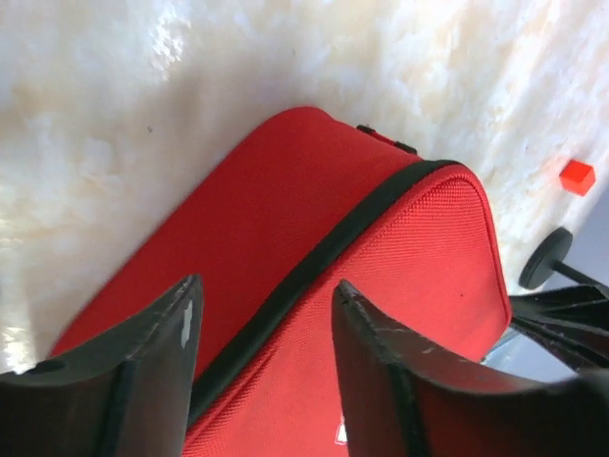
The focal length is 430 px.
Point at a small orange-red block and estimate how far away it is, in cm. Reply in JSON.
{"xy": [578, 178], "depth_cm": 51.8}
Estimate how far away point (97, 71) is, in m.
0.16
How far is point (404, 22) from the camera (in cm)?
24.3
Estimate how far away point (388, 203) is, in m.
0.16
